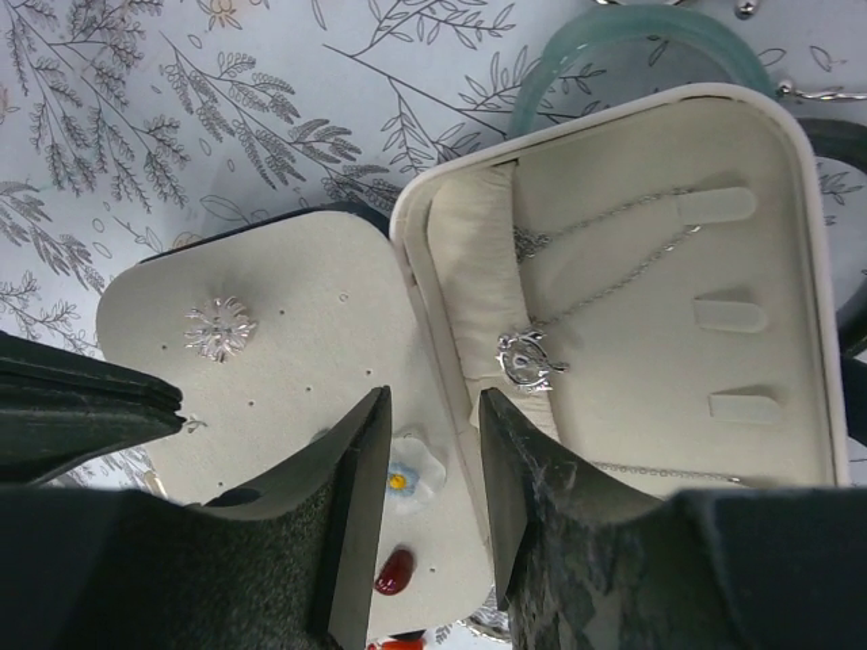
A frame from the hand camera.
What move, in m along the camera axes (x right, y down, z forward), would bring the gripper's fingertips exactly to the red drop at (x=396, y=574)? [-0.014, 0.066, 0.034]
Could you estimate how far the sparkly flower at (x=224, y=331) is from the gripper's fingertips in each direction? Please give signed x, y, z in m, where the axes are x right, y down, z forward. [-0.066, -0.019, 0.016]
